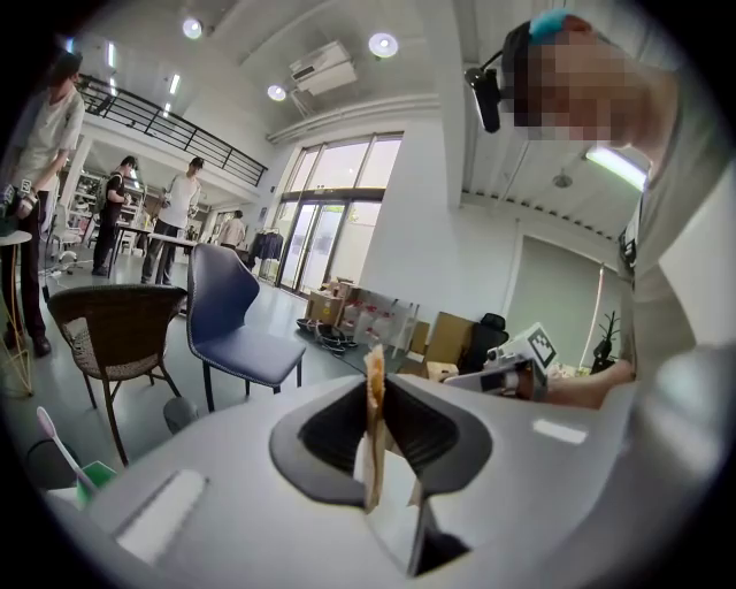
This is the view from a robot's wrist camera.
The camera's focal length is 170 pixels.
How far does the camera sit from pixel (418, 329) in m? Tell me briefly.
2.58 m, roughly.
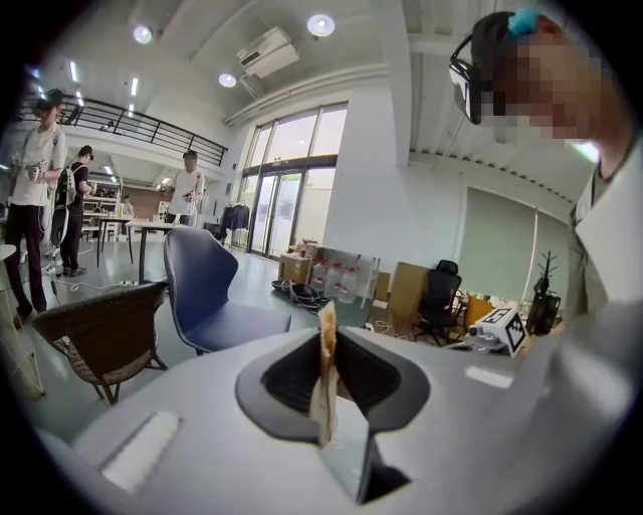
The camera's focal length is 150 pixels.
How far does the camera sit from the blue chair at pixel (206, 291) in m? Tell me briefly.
0.57 m, roughly.
